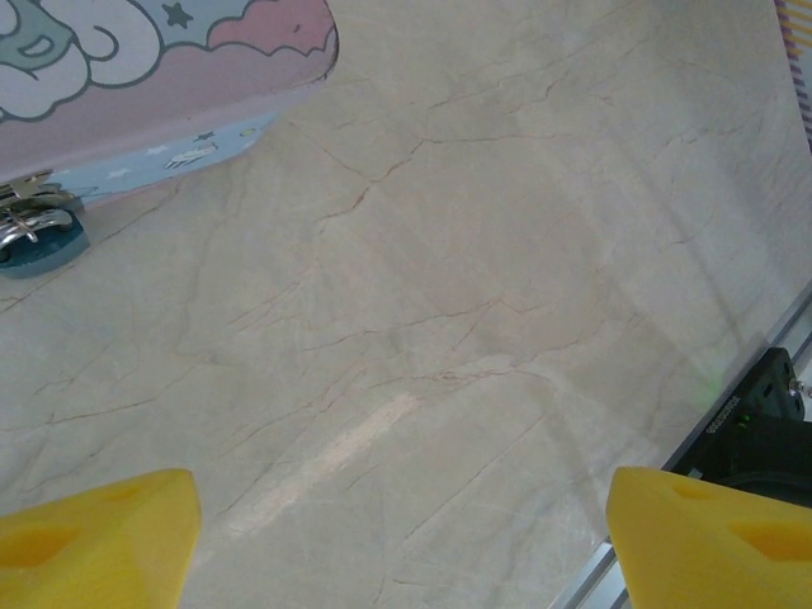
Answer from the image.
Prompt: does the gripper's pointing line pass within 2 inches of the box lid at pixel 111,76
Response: no

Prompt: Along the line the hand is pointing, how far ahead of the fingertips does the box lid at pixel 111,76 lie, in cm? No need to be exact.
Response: approximately 5 centimeters

